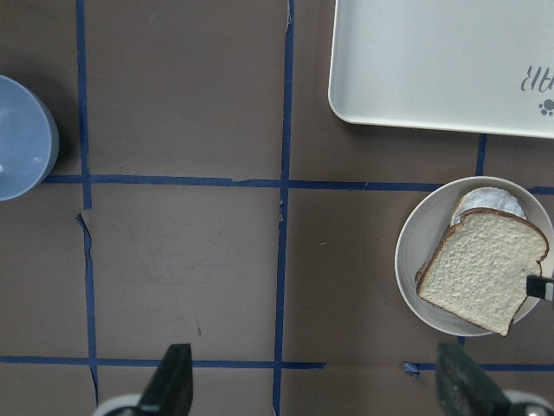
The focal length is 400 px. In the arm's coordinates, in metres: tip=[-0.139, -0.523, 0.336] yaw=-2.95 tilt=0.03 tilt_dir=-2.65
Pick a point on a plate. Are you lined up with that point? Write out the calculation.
Plate: pixel (415, 261)
Where the gripper would land: (282, 227)
Error right in the picture ≈ 0.165 m
Error up in the picture ≈ -0.047 m
Picture right, in the arm's axes = (cos(yaw), sin(yaw)) = (cos(-2.95), sin(-2.95)) = (-0.982, -0.190)
Picture up, in the arm's axes = (-sin(yaw), cos(yaw)) = (0.190, -0.982)
Move = error right × picture right + error up × picture up = 0.165 × (-0.982, -0.190) + (-0.047) × (0.190, -0.982) = (-0.171, 0.015) m
New position = tip + move = (-0.139, -0.523) + (-0.171, 0.015) = (-0.310, -0.508) m
Length of the move = √((-0.171)² + 0.015²) = 0.172 m
Lined up (within 0.02 m)? 0.172 ≥ 0.02, so no
